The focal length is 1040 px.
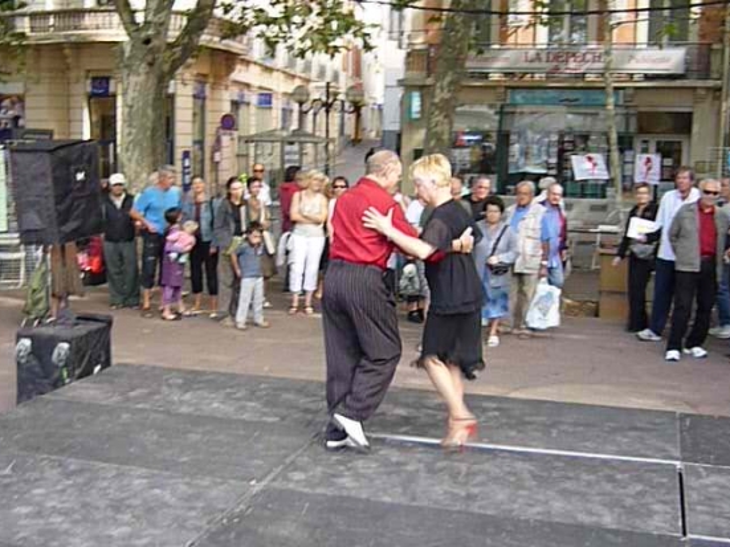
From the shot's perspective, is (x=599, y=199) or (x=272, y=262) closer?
(x=272, y=262)

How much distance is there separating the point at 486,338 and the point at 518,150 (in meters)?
15.8

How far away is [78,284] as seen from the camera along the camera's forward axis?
12.2 m

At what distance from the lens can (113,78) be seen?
96.2 ft

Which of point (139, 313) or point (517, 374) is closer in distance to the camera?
point (517, 374)

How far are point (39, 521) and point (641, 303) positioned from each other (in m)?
8.31

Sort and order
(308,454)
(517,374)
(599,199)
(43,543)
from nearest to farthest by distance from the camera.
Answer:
(43,543)
(308,454)
(517,374)
(599,199)

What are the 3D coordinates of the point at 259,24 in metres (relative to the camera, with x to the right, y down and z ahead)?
(-1.78, -4.18, 17.36)

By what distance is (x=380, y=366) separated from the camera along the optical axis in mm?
6067

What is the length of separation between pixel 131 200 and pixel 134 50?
294cm

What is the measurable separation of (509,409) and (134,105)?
30.4 ft

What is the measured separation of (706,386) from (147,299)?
260 inches

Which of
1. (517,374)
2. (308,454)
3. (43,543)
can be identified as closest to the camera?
(43,543)

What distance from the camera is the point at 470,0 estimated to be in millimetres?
14750

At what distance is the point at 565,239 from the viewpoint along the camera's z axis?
11911 mm

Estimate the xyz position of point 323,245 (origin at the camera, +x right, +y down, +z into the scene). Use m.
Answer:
(-0.51, -0.34, 12.84)

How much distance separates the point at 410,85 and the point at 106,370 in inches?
775

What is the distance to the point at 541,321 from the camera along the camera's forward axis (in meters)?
11.3

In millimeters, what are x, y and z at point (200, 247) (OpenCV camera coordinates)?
(-2010, -324, 12653)

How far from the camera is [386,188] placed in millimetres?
6103

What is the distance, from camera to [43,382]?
756 cm

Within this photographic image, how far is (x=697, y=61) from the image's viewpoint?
83.9 ft

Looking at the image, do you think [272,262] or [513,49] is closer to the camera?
[272,262]
